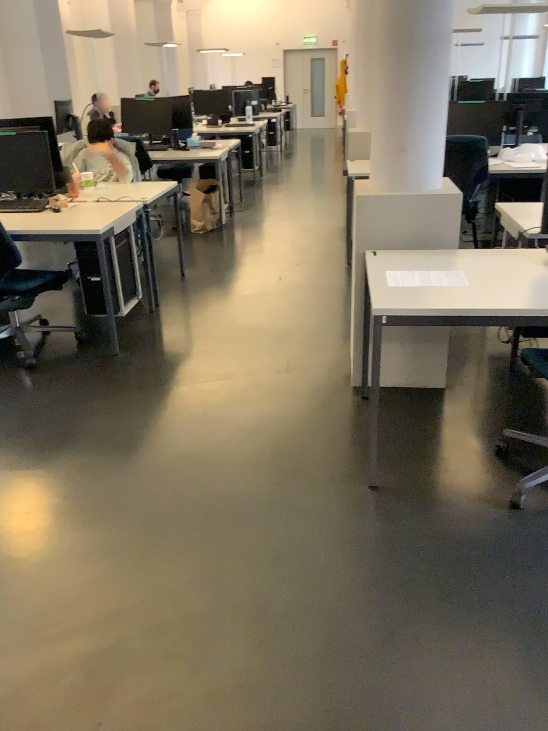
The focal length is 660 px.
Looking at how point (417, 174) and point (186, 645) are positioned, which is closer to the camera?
point (186, 645)

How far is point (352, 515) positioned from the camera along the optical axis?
7.81 feet

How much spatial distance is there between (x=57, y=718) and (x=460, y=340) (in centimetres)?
286

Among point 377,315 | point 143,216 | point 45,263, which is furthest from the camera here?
point 143,216

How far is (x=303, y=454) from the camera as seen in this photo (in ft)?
9.13

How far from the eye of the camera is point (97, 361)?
148 inches

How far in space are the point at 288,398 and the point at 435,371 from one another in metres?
0.80

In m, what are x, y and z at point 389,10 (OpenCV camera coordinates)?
(0.49, -1.50, 2.76)

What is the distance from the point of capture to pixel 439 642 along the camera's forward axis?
1840 millimetres

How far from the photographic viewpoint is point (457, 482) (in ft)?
8.40

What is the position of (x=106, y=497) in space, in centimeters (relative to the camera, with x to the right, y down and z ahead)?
(-64, 51, 253)

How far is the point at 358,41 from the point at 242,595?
235 cm

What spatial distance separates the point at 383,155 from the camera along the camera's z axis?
301 centimetres

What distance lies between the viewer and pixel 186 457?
9.16ft

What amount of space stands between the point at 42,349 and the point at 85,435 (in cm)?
111

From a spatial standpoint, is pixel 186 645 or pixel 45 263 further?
pixel 45 263

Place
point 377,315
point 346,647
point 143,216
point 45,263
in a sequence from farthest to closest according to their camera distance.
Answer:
point 143,216, point 45,263, point 377,315, point 346,647

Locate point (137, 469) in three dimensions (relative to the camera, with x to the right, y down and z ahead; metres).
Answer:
(-0.56, 0.43, 2.71)

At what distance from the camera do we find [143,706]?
168cm

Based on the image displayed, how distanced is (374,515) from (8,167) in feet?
10.6

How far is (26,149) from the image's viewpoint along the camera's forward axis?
13.3 feet

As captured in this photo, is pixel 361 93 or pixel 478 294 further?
pixel 361 93

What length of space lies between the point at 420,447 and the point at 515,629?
3.33 feet
